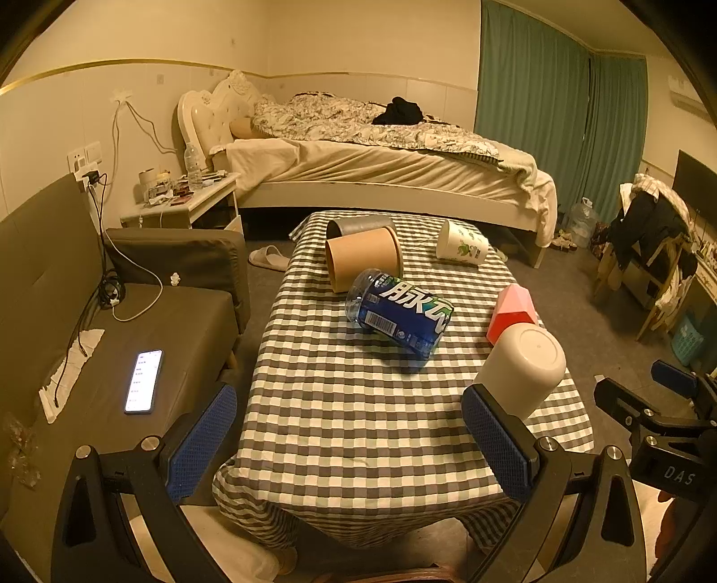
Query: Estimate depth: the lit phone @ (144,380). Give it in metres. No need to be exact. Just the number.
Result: 0.45
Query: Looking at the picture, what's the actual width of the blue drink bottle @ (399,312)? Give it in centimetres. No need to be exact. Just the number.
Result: 6
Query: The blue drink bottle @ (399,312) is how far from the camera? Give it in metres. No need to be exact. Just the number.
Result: 0.27
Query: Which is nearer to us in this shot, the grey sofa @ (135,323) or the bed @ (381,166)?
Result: grey sofa
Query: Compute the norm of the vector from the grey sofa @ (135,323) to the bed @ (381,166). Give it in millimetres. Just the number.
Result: 1182
